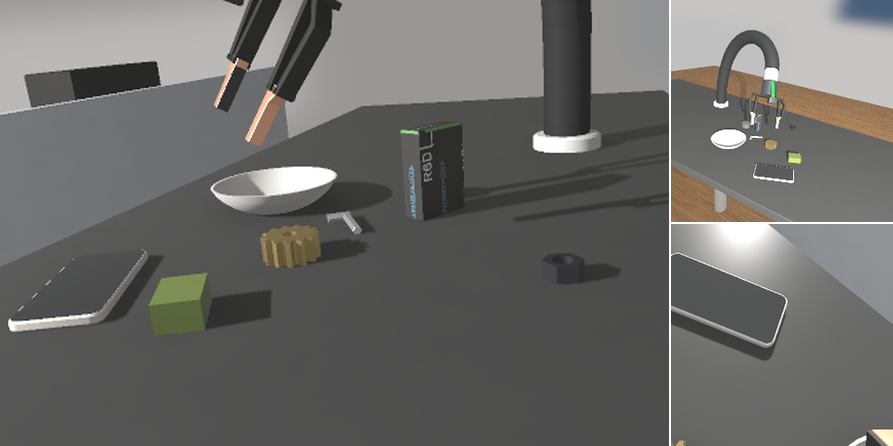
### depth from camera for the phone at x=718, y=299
235 mm

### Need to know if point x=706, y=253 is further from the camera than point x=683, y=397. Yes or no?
Yes

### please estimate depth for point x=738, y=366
219 mm

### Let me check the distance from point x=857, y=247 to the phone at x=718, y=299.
389 mm

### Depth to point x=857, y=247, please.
514 mm

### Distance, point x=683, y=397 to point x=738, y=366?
60 mm

